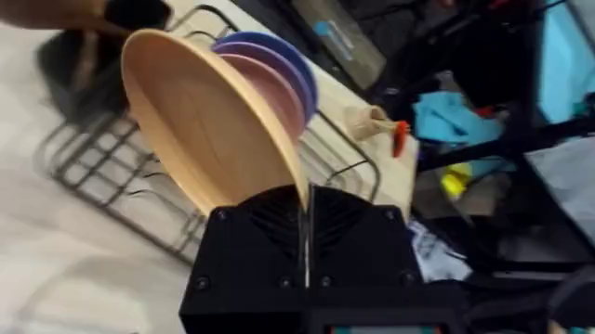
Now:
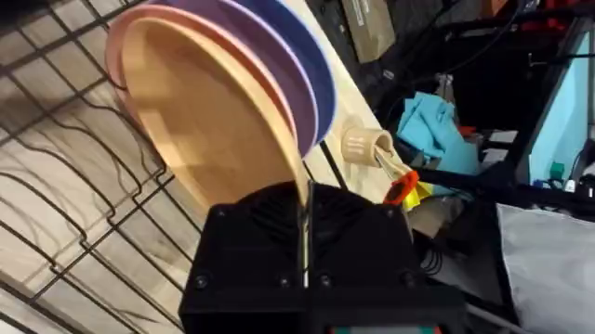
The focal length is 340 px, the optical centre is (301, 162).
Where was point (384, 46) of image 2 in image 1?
[376, 69]
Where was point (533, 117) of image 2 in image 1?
[527, 71]
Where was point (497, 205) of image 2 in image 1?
[526, 155]
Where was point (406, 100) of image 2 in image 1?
[414, 105]
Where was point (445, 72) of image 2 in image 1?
[439, 68]
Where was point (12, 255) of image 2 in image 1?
[164, 230]
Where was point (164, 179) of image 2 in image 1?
hidden
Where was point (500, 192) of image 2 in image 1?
[523, 141]
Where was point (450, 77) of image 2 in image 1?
[448, 72]
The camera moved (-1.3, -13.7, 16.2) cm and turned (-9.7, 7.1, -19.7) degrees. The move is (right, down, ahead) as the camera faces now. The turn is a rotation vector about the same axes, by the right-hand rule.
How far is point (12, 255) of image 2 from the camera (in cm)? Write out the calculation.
Same point in image 1: (164, 230)
Lens distortion: small
Corrected for the turn = (164, 230) rotated by (9.7, -7.1, 19.7) degrees = (108, 115)
Shift in y = 115 − 255 = -140 px
Pixels from centre = 115 − 162 = -47 px
Depth = (focal length × move down − pixels from centre × move ahead) ÷ shift = (340 × (-13.7) − (-47) × 16.2) ÷ (-140) = (-4658 − (-761.4)) ÷ (-140) = -3896.6 ÷ (-140) = 27.8 cm
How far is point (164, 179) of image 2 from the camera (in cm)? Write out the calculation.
Same point in image 1: hidden, so can't triangulate
Estimated depth ≈ 35.0 cm
